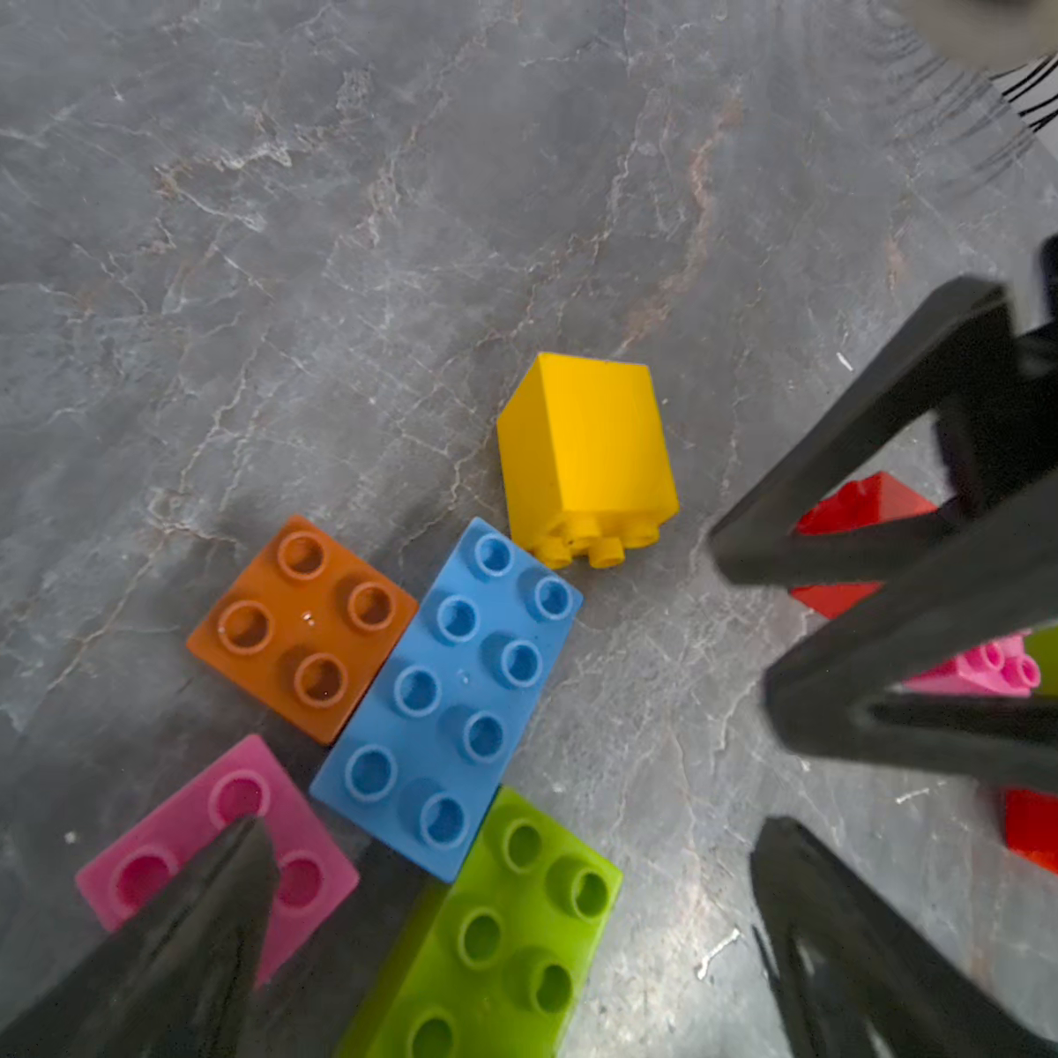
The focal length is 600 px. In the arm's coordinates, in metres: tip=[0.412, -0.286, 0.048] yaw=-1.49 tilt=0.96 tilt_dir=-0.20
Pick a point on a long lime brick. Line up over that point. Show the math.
Long lime brick: at (496, 933)
Spot straight below the gripper: (474, 862)
Error right in the image: about 0.005 m
Error up in the image: about -0.011 m
Image right, in the arm's axes = (cos(yaw), sin(yaw)) = (cos(-1.49), sin(-1.49)) = (0.081, -0.997)
Image up, in the arm's axes = (-sin(yaw), cos(yaw)) = (0.997, 0.081)
Move = error right * image right + error up * image up = 0.005 * (0.081, -0.997) + (-0.011) * (0.997, 0.081) = (-0.011, -0.006) m
Goal = tip + move = (0.412, -0.286) + (-0.011, -0.006) = (0.401, -0.292) m
Length of the move = sqrt((-0.011)^2 + (-0.006)^2) = 0.013 m
Lined up before moving (within 0.02 m)? 0.013 < 0.02, so yes
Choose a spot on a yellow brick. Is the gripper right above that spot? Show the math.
Yellow brick: at (586, 447)
Spot straight below the gripper: (474, 862)
Error right in the image: about 0.020 m
Error up in the image: about 0.081 m
Image right, in the arm's axes = (cos(yaw), sin(yaw)) = (cos(-1.49), sin(-1.49)) = (0.081, -0.997)
Image up, in the arm's axes = (-sin(yaw), cos(yaw)) = (0.997, 0.081)
Move = error right * image right + error up * image up = 0.020 * (0.081, -0.997) + 0.081 * (0.997, 0.081) = (0.082, -0.013) m
Goal = tip + move = (0.412, -0.286) + (0.082, -0.013) = (0.494, -0.299) m
Length of the move = sqrt(0.082^2 + (-0.013)^2) = 0.083 m
Lined up (within 0.02 m)? 0.083 >= 0.02, so no
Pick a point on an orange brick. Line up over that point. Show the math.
Orange brick: at (304, 627)
Spot straight below the gripper: (474, 862)
Error right in the image: about -0.036 m
Error up in the image: about 0.038 m
Image right, in the arm's axes = (cos(yaw), sin(yaw)) = (cos(-1.49), sin(-1.49)) = (0.081, -0.997)
Image up, in the arm's axes = (-sin(yaw), cos(yaw)) = (0.997, 0.081)
Move = error right * image right + error up * image up = -0.036 * (0.081, -0.997) + 0.038 * (0.997, 0.081) = (0.035, 0.039) m
Goal = tip + move = (0.412, -0.286) + (0.035, 0.039) = (0.447, -0.247) m
Length of the move = sqrt(0.035^2 + 0.039^2) = 0.052 m
Lined up before moving (within 0.02 m)? 0.052 >= 0.02, so no
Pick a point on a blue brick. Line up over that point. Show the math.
Blue brick: at (451, 696)
Spot straight below the gripper: (474, 862)
Error right in the image: about -0.006 m
Error up in the image: about 0.028 m
Image right, in the arm's axes = (cos(yaw), sin(yaw)) = (cos(-1.49), sin(-1.49)) = (0.081, -0.997)
Image up, in the arm's axes = (-sin(yaw), cos(yaw)) = (0.997, 0.081)
Move = error right * image right + error up * image up = -0.006 * (0.081, -0.997) + 0.028 * (0.997, 0.081) = (0.027, 0.008) m
Goal = tip + move = (0.412, -0.286) + (0.027, 0.008) = (0.439, -0.278) m
Length of the move = sqrt(0.027^2 + 0.008^2) = 0.028 m
Lined up before moving (within 0.02 m)? 0.028 >= 0.02, so no
